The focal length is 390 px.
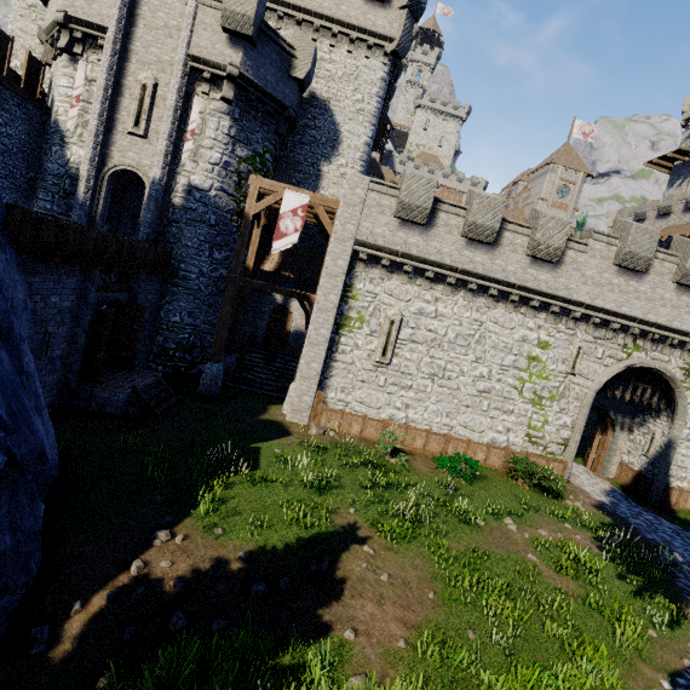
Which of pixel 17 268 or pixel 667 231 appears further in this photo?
pixel 667 231

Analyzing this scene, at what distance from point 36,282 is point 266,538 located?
8.81 m

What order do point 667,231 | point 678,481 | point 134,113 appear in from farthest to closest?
1. point 667,231
2. point 678,481
3. point 134,113

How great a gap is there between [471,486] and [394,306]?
26.3 ft

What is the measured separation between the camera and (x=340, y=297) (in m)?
16.9

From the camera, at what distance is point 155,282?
1732 cm

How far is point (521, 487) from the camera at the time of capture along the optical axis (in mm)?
16644

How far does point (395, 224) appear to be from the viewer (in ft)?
52.7

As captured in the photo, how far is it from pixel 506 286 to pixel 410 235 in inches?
190

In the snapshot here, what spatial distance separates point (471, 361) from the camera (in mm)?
17548

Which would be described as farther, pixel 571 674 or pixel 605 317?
pixel 605 317

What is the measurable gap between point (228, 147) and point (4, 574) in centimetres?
1756

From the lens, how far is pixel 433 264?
16.4m

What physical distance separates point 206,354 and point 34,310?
385 inches

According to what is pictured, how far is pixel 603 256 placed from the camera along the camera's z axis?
1666 centimetres

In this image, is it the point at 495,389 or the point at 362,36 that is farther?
the point at 362,36

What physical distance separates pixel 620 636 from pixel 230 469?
10.6 meters

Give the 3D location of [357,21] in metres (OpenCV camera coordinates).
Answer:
(0.71, -17.58, 20.55)

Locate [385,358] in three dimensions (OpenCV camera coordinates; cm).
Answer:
(183, 60, 1719)

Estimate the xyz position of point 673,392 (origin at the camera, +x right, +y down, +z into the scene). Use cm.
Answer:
(1587, 229, 1824)

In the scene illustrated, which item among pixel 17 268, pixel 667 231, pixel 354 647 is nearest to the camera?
pixel 354 647

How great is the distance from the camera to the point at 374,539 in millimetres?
10256

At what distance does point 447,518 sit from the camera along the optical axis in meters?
12.4
